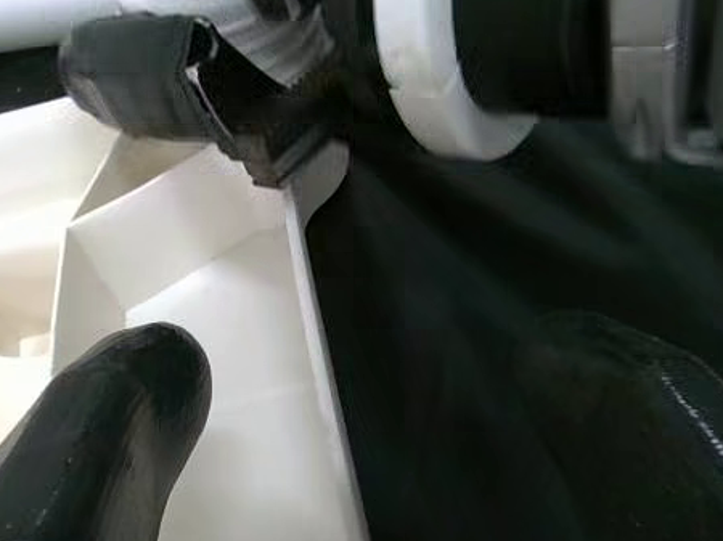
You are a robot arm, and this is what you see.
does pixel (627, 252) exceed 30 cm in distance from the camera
no
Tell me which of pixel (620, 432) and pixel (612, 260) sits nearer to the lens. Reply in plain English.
Between pixel (612, 260) and pixel (620, 432), the nearer to the camera turns out to be pixel (620, 432).
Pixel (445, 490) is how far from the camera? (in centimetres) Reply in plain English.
The distance between the lens and pixel (445, 490) is 13.4 cm.
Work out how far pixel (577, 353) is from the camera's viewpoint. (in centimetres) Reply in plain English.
The camera is separated from pixel (577, 353) by 8.5 cm.
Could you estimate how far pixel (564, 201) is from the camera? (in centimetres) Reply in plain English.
The depth of pixel (564, 201) is 18.3 cm.
